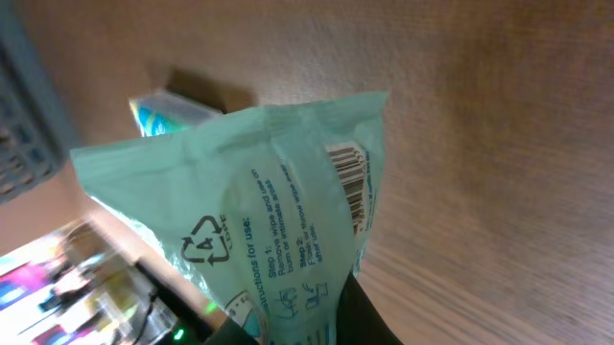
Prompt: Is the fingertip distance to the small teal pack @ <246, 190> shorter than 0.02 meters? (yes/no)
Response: no

